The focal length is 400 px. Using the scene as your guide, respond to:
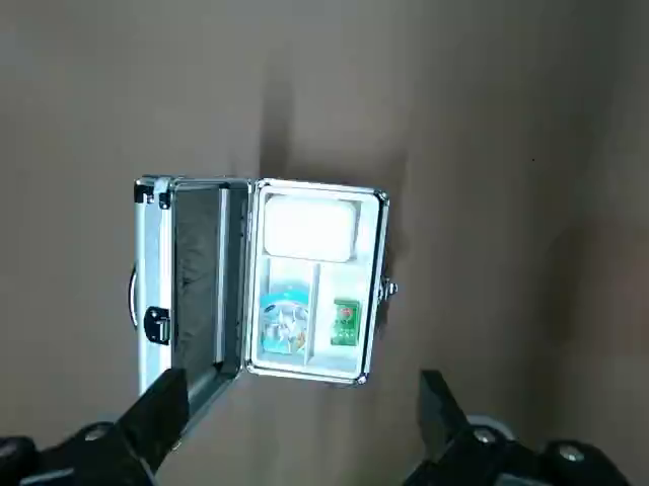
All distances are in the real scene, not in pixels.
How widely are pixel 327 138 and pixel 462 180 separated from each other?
0.207 m

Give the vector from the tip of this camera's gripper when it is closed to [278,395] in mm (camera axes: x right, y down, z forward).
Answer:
(-71, 192, 492)

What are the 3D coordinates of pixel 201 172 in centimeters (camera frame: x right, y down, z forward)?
(-18.7, -11.4, 58.8)

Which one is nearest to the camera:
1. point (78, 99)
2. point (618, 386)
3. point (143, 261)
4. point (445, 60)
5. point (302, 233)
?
point (143, 261)

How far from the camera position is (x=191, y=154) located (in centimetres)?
58.4

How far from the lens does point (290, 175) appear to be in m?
0.582

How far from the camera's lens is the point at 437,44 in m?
0.540

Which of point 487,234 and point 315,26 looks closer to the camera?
point 315,26

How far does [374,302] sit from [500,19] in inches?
16.53

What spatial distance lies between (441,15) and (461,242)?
1.042 ft

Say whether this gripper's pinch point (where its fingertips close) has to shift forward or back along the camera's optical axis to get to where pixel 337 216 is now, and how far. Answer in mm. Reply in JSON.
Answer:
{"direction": "forward", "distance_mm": 322}

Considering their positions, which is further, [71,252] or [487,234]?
[71,252]

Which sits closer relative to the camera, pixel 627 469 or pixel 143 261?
pixel 143 261

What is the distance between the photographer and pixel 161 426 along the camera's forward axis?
0.122m

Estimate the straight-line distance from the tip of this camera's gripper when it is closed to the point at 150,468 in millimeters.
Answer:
62

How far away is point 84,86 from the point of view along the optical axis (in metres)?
0.574

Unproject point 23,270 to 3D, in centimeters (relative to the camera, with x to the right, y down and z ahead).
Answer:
(-48.9, 3.6, 63.0)

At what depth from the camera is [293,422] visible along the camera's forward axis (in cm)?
65.6

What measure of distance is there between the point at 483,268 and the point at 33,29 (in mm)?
744

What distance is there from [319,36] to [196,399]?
1.627 ft

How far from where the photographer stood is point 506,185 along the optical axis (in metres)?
0.569

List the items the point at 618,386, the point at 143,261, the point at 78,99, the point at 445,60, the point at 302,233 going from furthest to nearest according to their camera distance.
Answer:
1. the point at 618,386
2. the point at 78,99
3. the point at 445,60
4. the point at 302,233
5. the point at 143,261

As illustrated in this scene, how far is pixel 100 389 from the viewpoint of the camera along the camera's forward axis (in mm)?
662

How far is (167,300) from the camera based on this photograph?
0.328 meters

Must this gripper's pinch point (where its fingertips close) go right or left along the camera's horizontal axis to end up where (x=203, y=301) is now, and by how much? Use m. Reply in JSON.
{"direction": "left", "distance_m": 0.130}

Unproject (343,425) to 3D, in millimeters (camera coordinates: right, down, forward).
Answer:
(28, 295, 652)

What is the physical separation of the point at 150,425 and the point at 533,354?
0.636m
